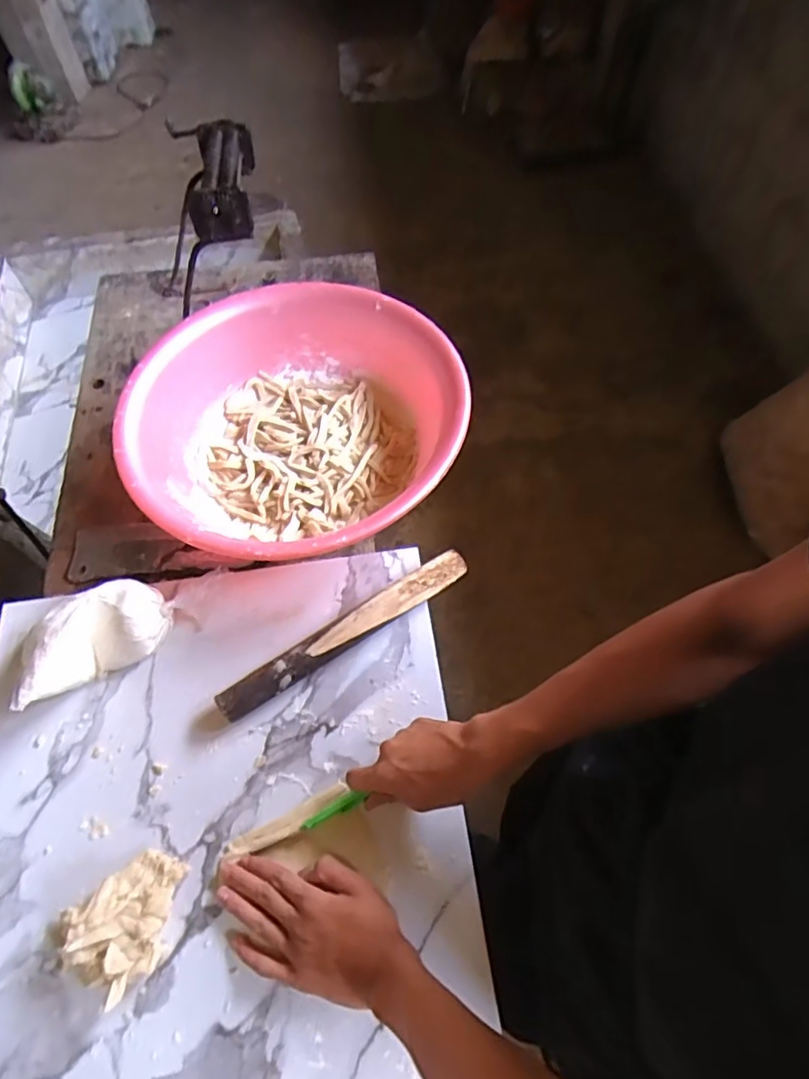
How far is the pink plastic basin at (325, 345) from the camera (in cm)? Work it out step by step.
Edge pixels: (113, 421), (469, 421)
Physical size: about 45.4 cm
Apparent size = 469 - 113 = 356 px
Focal length: about 570 px
Depth = focal length * physical size / apparent size = 570 * 45.4 / 356 = 72.7 cm
